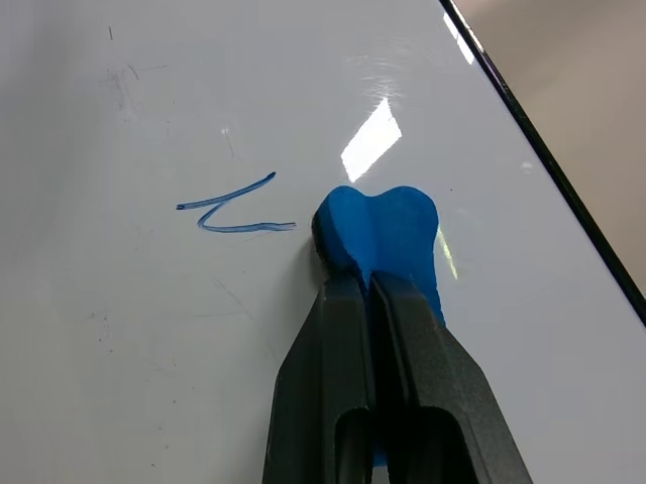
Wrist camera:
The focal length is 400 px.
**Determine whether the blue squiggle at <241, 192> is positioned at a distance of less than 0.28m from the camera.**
yes

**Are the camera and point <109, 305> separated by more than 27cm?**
no

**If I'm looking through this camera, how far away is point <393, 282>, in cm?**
roughly 8.4cm

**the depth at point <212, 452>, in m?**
roughly 0.102m

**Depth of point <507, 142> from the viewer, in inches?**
roughly 5.6in

